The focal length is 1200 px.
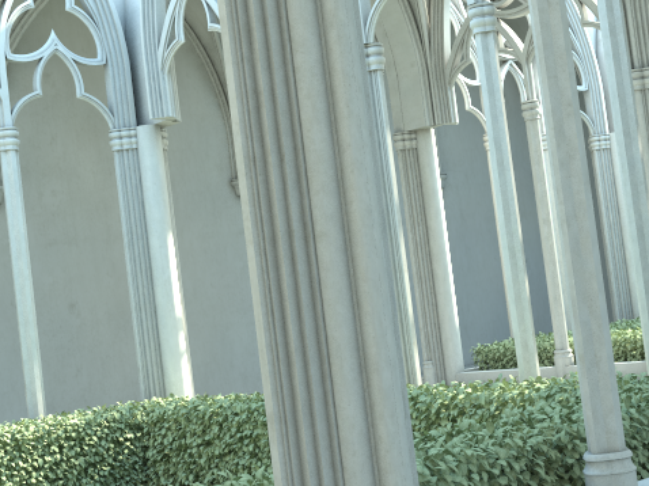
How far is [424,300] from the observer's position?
1698 centimetres

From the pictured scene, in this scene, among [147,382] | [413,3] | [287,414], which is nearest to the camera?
[287,414]

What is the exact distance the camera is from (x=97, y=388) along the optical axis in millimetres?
18227

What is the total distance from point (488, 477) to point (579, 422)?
906mm

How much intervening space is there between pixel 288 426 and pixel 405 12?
12.9 metres

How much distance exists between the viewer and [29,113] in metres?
18.1

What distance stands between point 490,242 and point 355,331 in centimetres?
2002

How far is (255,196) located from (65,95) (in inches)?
572

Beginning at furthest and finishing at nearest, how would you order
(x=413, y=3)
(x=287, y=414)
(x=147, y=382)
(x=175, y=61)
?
(x=175, y=61)
(x=413, y=3)
(x=147, y=382)
(x=287, y=414)

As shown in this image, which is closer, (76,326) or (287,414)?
(287,414)

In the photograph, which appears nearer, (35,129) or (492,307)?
(35,129)

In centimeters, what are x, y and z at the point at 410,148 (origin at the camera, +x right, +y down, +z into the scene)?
(123, -134, 1711)

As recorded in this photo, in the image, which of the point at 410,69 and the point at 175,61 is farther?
the point at 175,61

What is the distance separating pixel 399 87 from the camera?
56.2 feet

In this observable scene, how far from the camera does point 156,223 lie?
45.9 feet

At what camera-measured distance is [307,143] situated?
15.1 ft

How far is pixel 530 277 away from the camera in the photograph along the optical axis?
25.0 m

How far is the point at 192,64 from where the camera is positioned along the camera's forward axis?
20.1m

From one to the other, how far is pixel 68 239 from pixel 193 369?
295cm

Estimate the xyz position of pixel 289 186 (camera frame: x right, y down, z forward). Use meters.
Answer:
(-0.13, -0.21, 4.59)

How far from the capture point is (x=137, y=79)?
1431 cm

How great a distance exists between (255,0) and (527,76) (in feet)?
37.7

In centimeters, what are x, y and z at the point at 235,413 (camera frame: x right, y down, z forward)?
(-83, 160, 1133)
